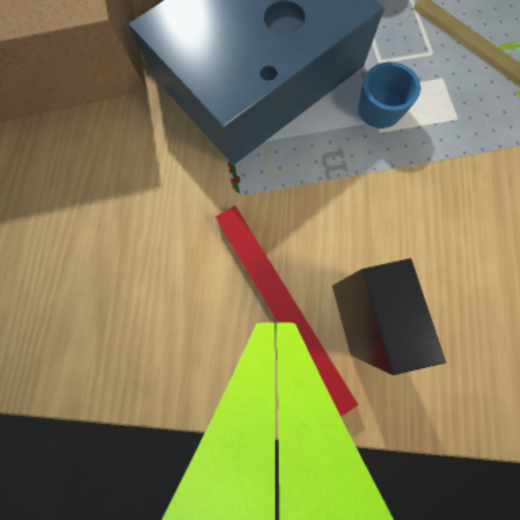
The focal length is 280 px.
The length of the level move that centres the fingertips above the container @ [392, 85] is 9 inches.
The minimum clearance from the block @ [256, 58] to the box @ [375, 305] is 5 inches.
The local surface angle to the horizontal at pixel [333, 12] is 0 degrees.
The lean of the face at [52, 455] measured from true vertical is 90 degrees.
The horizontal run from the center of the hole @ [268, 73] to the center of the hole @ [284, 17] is 2 inches.
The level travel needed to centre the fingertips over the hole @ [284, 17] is 9 inches.
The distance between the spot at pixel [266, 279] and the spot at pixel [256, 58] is 7 inches.
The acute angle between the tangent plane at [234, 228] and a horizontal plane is 0 degrees.
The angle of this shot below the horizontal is 78 degrees.
